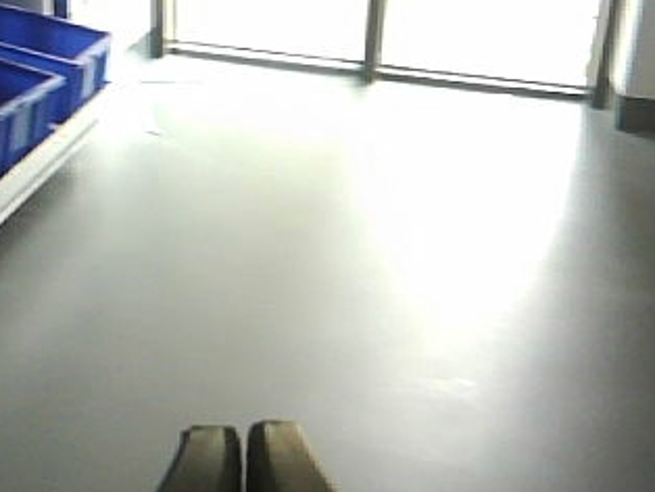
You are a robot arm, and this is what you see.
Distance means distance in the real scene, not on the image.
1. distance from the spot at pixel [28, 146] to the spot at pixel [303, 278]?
~69.4cm
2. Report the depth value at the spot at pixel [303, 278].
~235.8cm
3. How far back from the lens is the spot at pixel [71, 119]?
~255.6cm
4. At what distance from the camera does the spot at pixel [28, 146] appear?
~230.7cm
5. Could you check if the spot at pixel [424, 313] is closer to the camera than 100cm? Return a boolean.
False
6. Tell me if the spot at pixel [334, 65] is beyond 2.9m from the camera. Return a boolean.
True
